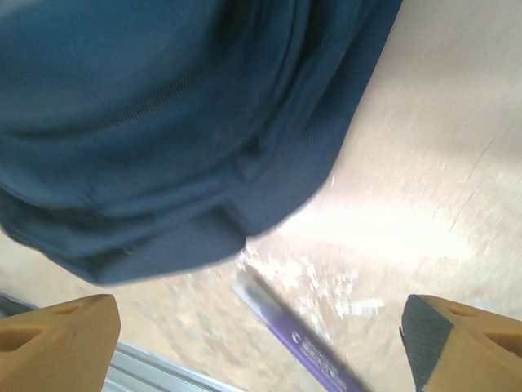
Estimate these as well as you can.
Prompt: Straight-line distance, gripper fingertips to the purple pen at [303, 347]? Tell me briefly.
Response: The fingertips are 12.9 centimetres from the purple pen at [303, 347].

